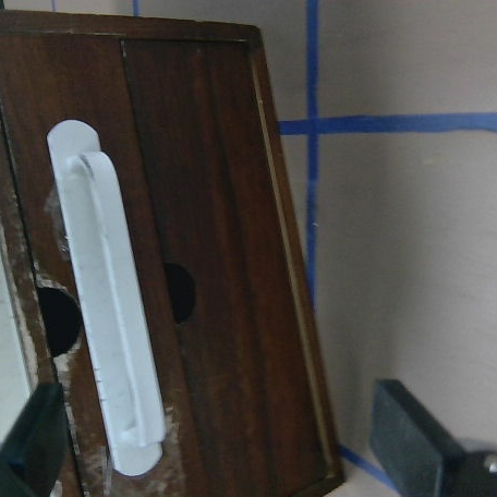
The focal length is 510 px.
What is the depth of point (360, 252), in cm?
32.9
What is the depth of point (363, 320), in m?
0.34
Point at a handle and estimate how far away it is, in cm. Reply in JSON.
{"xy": [85, 173], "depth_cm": 27.8}
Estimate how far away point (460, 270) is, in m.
0.27
